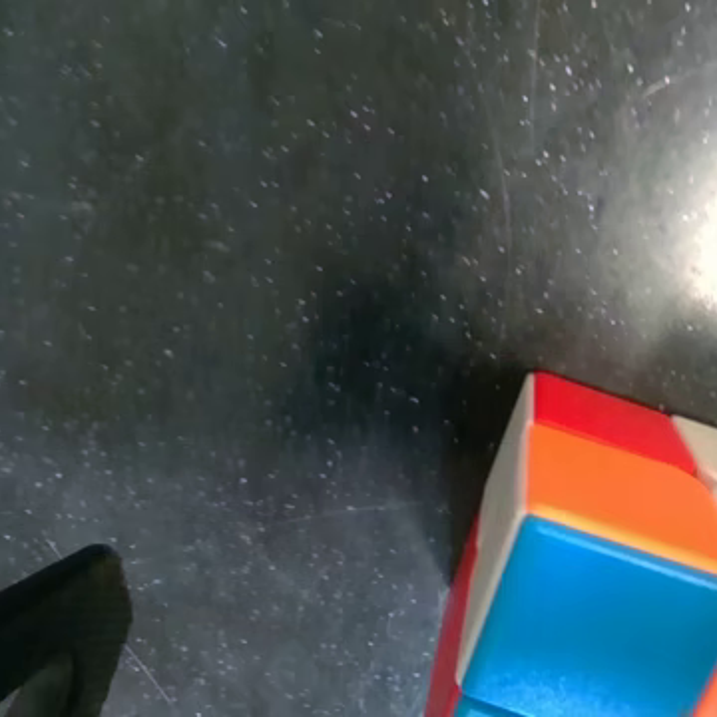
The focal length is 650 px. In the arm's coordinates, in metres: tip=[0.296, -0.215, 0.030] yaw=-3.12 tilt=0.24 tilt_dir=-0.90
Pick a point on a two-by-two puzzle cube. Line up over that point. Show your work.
Two-by-two puzzle cube: pixel (684, 586)
Where the gripper would land: (457, 487)
Error right in the image: about 0.028 m
Error up in the image: about 0.018 m, ignoring height (the point only appears below the landing spot because of the viewpoint)
Image right, in the arm's axes = (cos(yaw), sin(yaw)) = (cos(-3.12), sin(-3.12)) = (-1.000, -0.022)
Image up, in the arm's axes = (-sin(yaw), cos(yaw)) = (0.022, -1.000)
Move = error right * image right + error up * image up = 0.028 * (-1.000, -0.022) + 0.018 * (0.022, -1.000) = (-0.028, -0.019) m
Target = tip + move = (0.296, -0.215) + (-0.028, -0.019) = (0.268, -0.234) m
Distance to move = sqrt((-0.028)^2 + (-0.019)^2) = 0.034 m
Already lined up (within 0.02 m)? 0.034 >= 0.02, so no
